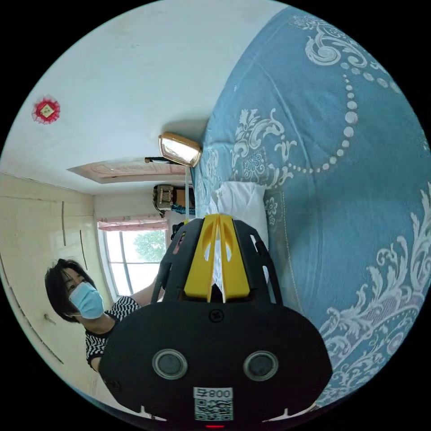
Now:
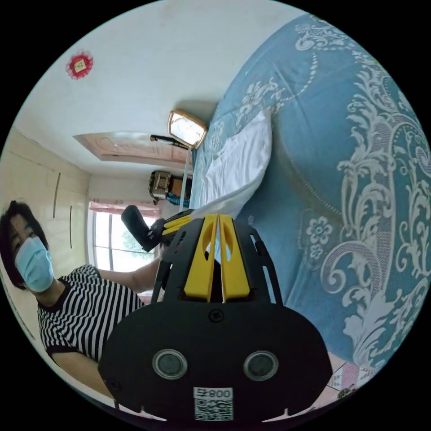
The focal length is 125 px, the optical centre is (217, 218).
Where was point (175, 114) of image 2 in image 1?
[164, 139]
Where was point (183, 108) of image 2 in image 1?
[172, 130]
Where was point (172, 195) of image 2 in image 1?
[177, 207]
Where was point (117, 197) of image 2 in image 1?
[124, 214]
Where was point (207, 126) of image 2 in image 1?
[200, 146]
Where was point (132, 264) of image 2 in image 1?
[148, 275]
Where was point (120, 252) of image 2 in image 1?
[135, 265]
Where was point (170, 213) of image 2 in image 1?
[178, 223]
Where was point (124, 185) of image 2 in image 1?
[128, 202]
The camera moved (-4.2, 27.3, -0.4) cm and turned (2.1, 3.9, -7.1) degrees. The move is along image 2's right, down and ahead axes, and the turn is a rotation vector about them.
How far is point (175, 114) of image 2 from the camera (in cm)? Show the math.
Same point in image 1: (164, 139)
Lens distortion: too large to triangulate
Depth ≈ 94.8 cm
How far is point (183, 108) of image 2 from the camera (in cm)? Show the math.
Same point in image 1: (172, 130)
Lens distortion: too large to triangulate
Depth ≈ 91.5 cm
